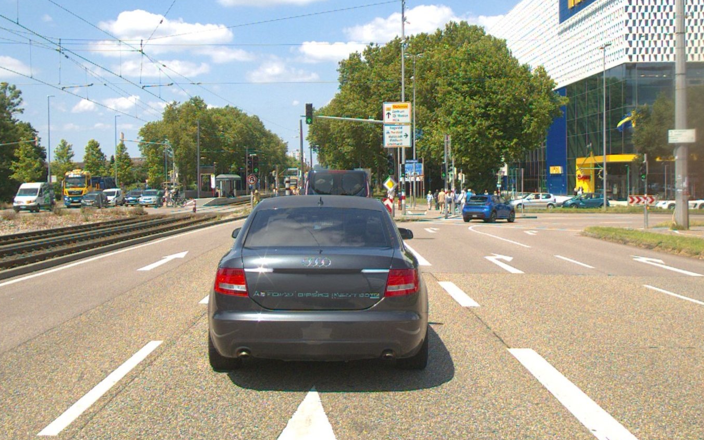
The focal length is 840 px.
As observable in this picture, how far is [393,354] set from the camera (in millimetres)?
6285

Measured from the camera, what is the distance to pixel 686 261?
18.5m

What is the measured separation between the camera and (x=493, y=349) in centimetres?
814

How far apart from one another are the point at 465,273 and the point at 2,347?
9.14 m

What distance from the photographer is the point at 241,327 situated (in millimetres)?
6154

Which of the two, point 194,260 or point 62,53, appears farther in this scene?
point 62,53

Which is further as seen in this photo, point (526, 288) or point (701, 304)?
point (526, 288)

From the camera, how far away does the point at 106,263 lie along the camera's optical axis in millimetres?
17335

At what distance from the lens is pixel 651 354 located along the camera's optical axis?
25.9 feet

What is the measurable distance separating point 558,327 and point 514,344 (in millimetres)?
1296

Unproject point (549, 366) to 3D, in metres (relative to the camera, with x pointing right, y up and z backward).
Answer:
(1.72, -1.21, -7.36)

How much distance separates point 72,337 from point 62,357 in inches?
43.6

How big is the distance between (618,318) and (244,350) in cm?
556

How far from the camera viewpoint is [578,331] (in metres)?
9.15

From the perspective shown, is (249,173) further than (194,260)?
Yes

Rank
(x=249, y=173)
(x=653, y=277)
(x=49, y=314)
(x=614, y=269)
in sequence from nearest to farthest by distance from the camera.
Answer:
(x=49, y=314) → (x=653, y=277) → (x=614, y=269) → (x=249, y=173)

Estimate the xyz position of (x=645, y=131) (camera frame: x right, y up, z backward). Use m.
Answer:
(27.55, 7.93, -78.75)

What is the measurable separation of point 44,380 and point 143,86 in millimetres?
27600

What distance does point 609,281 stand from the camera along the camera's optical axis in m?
14.4

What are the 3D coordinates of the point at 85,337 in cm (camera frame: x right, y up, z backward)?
(-273, -114, -869)

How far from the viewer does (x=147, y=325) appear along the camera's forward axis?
9433mm

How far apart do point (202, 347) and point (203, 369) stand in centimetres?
102

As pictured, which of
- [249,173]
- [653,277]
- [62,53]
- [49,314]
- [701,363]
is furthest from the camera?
[249,173]
